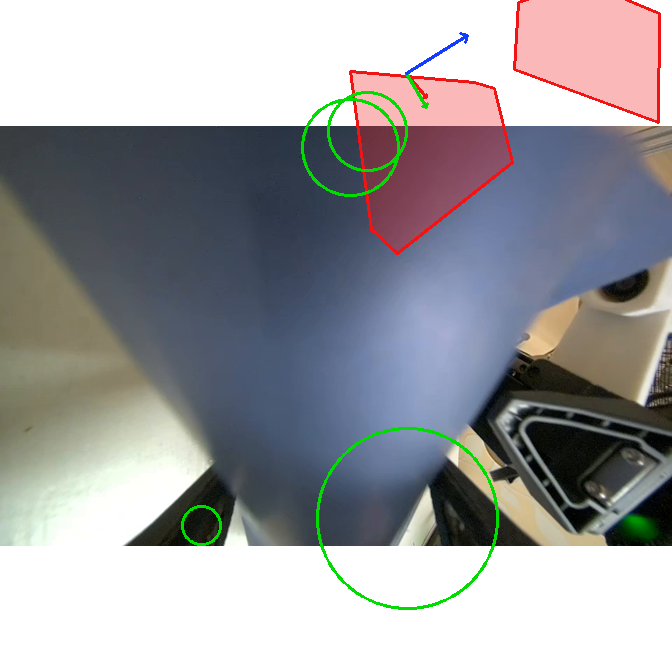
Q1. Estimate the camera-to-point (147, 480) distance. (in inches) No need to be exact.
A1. 5 inches.

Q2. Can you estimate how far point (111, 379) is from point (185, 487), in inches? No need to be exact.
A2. 3 inches.

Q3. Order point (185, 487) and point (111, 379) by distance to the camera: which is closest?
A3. Point (111, 379).

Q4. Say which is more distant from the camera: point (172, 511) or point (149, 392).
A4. Point (149, 392).

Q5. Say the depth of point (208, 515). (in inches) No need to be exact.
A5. 3 inches.

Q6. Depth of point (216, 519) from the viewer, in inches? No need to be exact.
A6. 3 inches.

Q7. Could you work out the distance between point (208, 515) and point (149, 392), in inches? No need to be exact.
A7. 3 inches.

